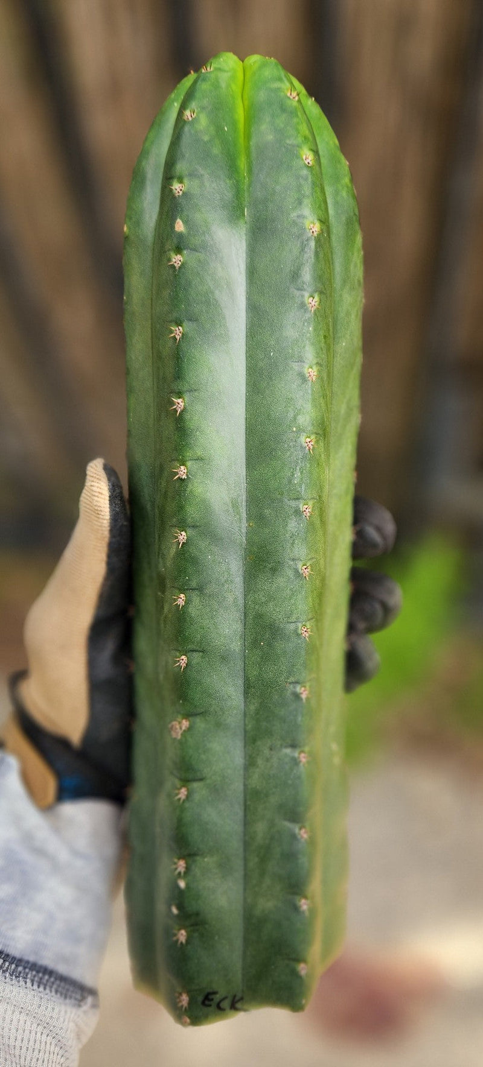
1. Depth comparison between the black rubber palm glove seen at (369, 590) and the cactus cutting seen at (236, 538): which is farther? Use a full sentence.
Depth comparison of the black rubber palm glove seen at (369, 590) and the cactus cutting seen at (236, 538): the farther is the black rubber palm glove.
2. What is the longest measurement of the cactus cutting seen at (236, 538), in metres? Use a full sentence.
The real-world length of the cactus cutting seen at (236, 538) comes to approximately 0.30 m.
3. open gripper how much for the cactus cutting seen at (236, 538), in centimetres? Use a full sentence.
For the cactus cutting seen at (236, 538), the width is 7 cm.
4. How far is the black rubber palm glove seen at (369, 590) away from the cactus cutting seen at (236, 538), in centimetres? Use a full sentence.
The 3D distance between the black rubber palm glove seen at (369, 590) and the cactus cutting seen at (236, 538) comes to 10 cm.
